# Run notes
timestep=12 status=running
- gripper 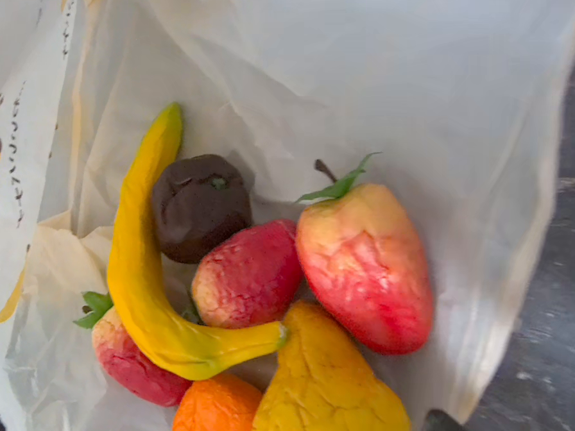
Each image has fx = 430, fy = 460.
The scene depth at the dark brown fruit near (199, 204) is 23.8 cm.
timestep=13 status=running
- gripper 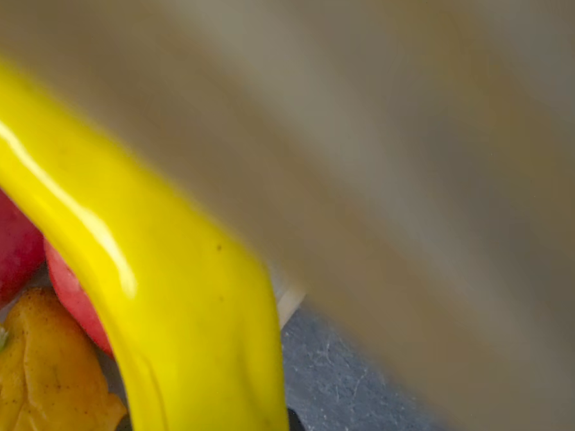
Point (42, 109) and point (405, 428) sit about 18.5 cm from each other.
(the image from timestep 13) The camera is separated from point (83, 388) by 14.6 cm.
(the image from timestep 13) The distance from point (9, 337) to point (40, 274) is 3.2 cm.
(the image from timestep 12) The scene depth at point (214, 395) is 22.7 cm.
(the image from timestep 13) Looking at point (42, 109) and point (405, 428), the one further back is point (405, 428).
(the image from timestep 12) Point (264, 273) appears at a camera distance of 22.7 cm.
